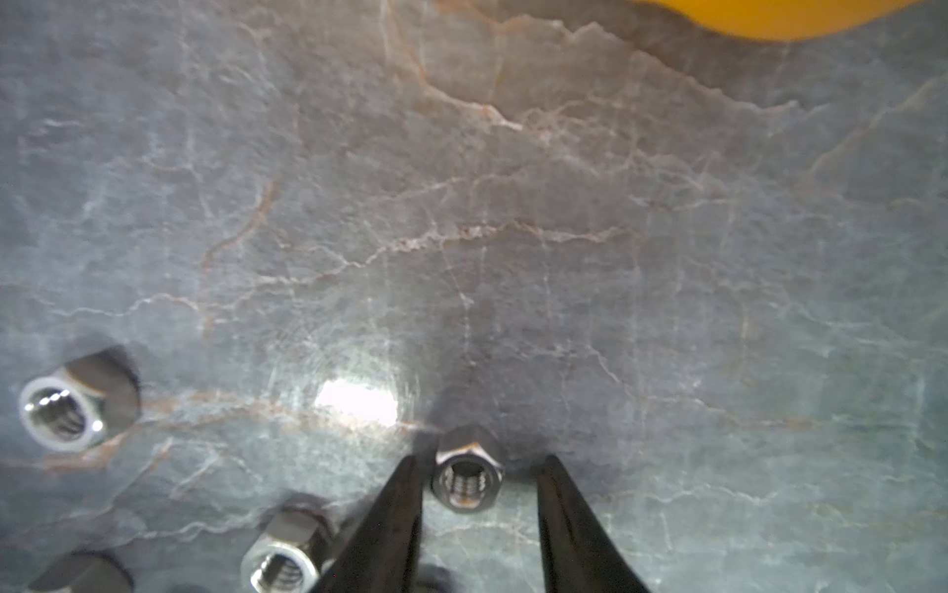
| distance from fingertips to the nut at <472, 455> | 1.0 cm |
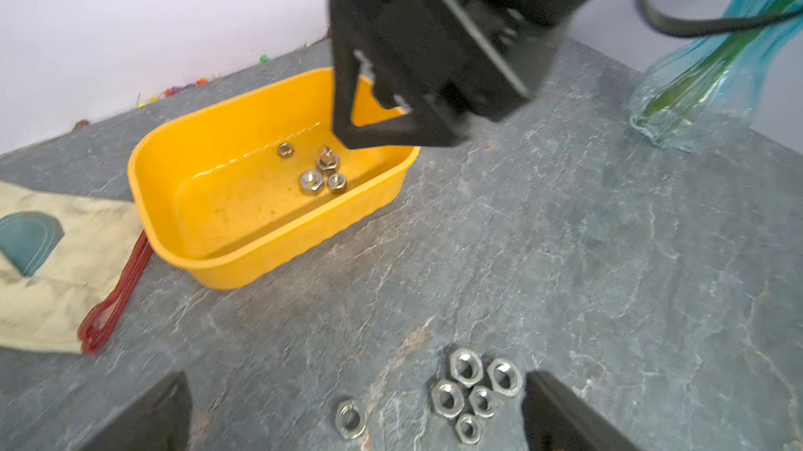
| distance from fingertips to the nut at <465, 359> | 20.4 cm |
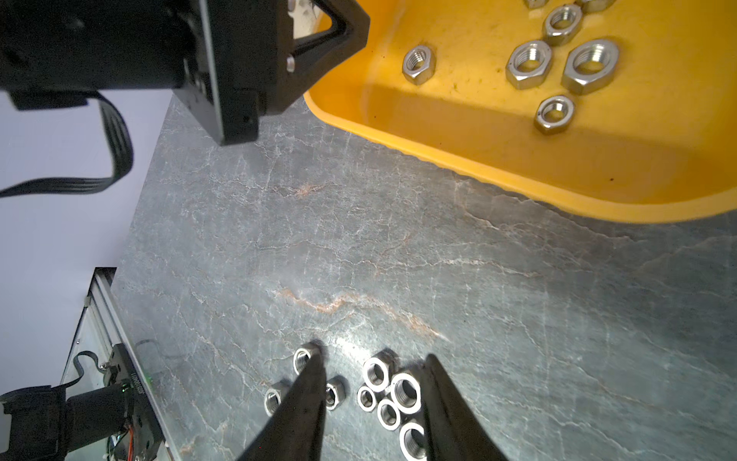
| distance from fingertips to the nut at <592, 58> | 19.8 cm |
